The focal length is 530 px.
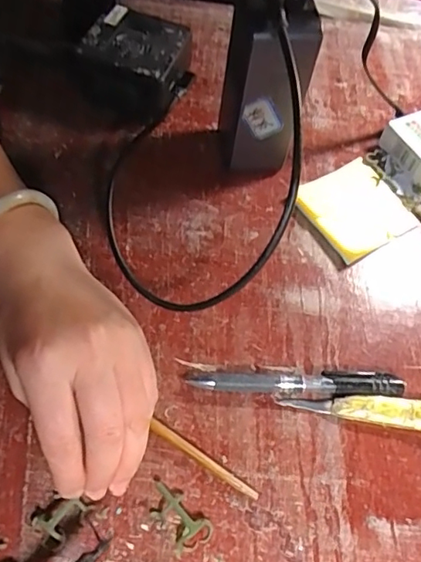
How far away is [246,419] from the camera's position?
33.5 centimetres

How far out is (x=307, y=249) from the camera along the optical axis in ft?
1.333

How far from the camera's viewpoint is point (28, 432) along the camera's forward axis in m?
0.318

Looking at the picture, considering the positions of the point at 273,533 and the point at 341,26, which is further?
the point at 341,26

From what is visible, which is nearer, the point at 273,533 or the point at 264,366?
the point at 273,533

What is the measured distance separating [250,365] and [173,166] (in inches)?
7.13

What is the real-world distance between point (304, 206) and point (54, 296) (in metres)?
0.217

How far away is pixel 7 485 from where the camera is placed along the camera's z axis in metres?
0.302

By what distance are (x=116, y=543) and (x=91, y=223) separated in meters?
0.221

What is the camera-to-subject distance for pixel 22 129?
1.457 ft

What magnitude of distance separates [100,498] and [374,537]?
0.158 meters

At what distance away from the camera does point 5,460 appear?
30.9cm

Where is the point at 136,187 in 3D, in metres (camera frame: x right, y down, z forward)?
(-0.059, -0.074, 0.424)

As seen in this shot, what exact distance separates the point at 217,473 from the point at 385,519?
10.2cm

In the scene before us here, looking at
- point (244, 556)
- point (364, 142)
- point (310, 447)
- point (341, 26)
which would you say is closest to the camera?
point (244, 556)

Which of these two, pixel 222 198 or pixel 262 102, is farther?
pixel 222 198

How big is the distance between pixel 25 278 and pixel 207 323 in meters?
0.128

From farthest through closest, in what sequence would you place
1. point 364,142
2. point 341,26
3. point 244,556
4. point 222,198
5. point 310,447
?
point 341,26, point 364,142, point 222,198, point 310,447, point 244,556

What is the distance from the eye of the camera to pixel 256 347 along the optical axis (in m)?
0.361

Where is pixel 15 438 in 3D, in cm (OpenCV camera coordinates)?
(-11.6, 9.3, 31.5)

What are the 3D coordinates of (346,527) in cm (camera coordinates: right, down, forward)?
(7.8, 14.2, 30.6)

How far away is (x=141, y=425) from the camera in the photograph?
0.282 m

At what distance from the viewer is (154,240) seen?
1.308 feet
